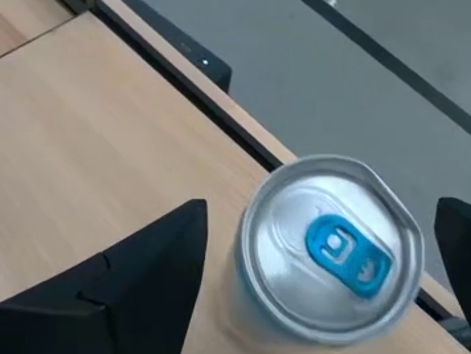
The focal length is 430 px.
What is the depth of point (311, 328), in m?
0.11
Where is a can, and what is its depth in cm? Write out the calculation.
Pixel: (323, 269)
Endpoints: (319, 155), (325, 345)
Size in pixels = √((325 - 319)² + (345 - 155)²) = 190 px
Physical size ≈ 5.5 cm
Depth = focal length · physical size / size in pixels = 430 · 5.5 / 190 = 12.4 cm
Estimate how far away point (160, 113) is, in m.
0.28
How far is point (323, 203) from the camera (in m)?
0.13
